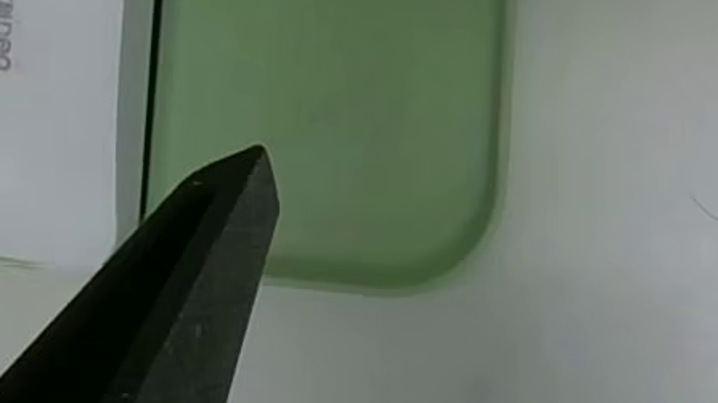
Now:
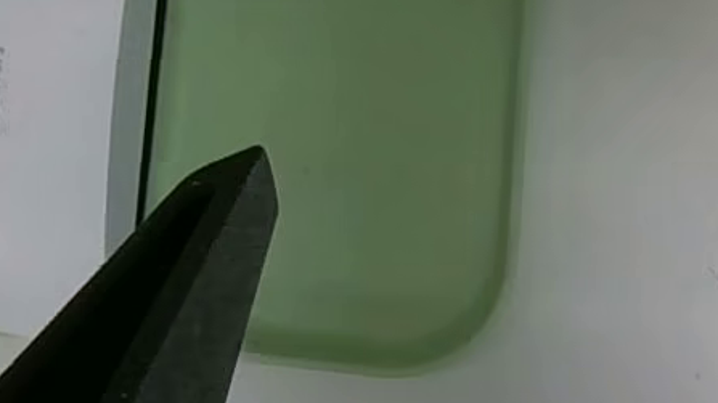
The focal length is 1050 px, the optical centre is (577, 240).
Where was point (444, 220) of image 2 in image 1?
[436, 151]
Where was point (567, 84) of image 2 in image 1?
[553, 19]
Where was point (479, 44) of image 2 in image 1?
out of view
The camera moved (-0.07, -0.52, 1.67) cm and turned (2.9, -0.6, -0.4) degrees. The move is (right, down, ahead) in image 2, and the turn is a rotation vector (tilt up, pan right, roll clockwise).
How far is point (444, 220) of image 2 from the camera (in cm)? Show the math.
Match in image 1: (436, 151)
Lens distortion: small
With the camera's turn undone = (436, 151) rotated by (-2.9, 0.6, 0.4) degrees = (448, 203)
Disparity in y = 203 − 220 = -17 px
Pixels from centre = 203 − 240 = -37 px
Depth = (focal length × move down − pixels from centre × move ahead) / disparity = (1050 × (-0.52) − (-37) × 1.67) / (-17) = (-546 − (-61.79)) / (-17) = -484.21 / (-17) = 28.5 cm
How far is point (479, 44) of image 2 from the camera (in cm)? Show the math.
Match in image 1: out of view, so can't triangulate
Depth by eye ≈ 27.9 cm
